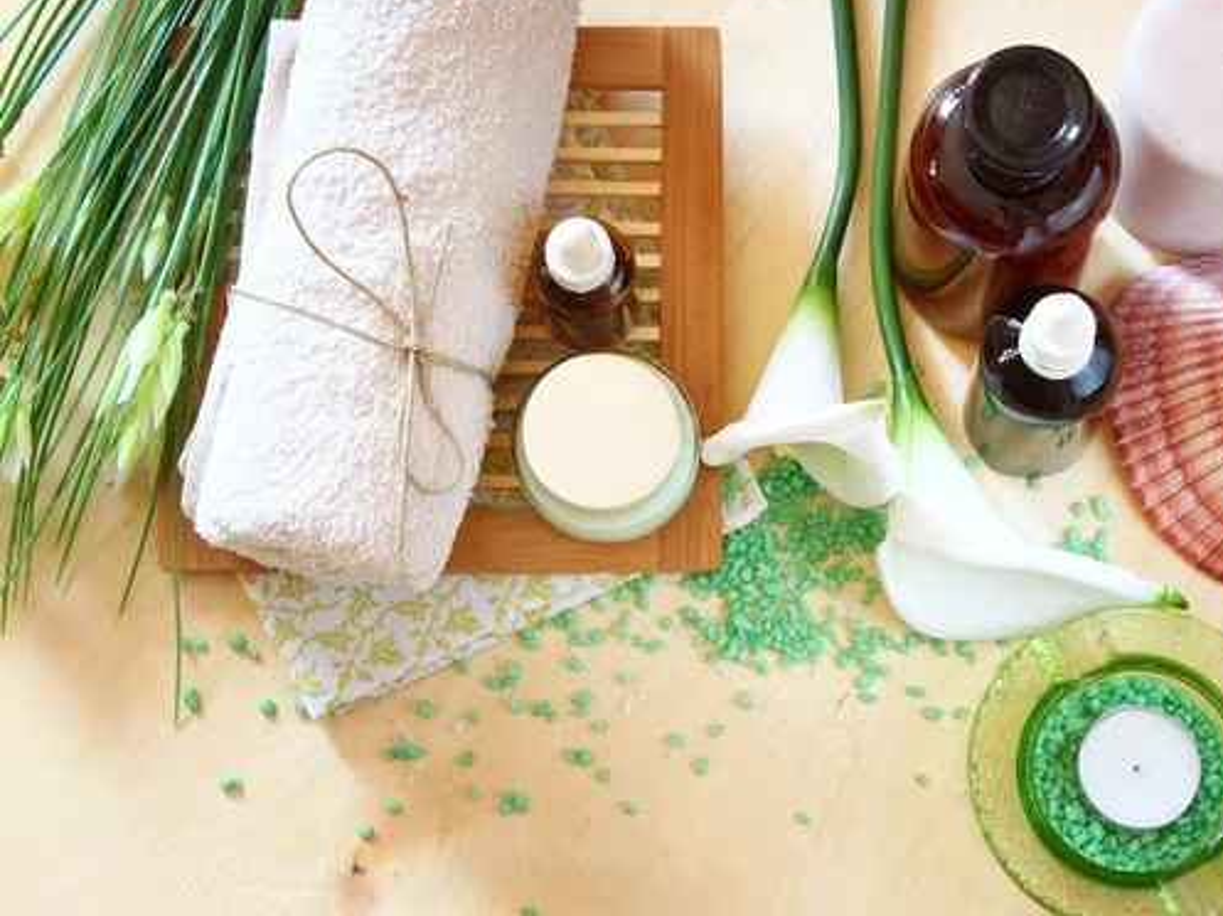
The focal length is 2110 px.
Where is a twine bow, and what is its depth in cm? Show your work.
Position in the image: (390, 345)
Edge pixels: (330, 153), (444, 493)
Size in pixels = sqrt((444 - 330)**2 + (493 - 153)**2) = 359 px
Actual size ~ 10.1 cm
Distance from the camera = focal length * actual size / size in pixels = 2110 * 10.1 / 359 = 59.4 cm
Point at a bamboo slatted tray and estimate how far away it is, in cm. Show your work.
Position in the image: (670, 299)
Edge pixels: (503, 570), (714, 33)
Size in pixels = sqrt((714 - 503)**2 + (570 - 33)**2) = 577 px
Actual size ~ 18.4 cm
Distance from the camera = focal length * actual size / size in pixels = 2110 * 18.4 / 577 = 67.3 cm
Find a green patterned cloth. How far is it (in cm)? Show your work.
Position in the image: (458, 604)
Edge pixels: (321, 712), (636, 215)
Size in pixels = sqrt((636 - 321)**2 + (712 - 215)**2) = 588 px
Actual size ~ 18.6 cm
Distance from the camera = focal length * actual size / size in pixels = 2110 * 18.6 / 588 = 66.7 cm
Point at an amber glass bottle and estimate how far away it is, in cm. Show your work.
Position in the image: (1002, 185)
Edge pixels: (933, 326), (1064, 57)
Size in pixels = sqrt((1064 - 933)**2 + (326 - 57)**2) = 299 px
Actual size ~ 8.4 cm
Distance from the camera = focal length * actual size / size in pixels = 2110 * 8.4 / 299 = 59.3 cm
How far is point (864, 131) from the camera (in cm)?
68.7
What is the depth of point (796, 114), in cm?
69.2
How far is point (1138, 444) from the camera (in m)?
0.676
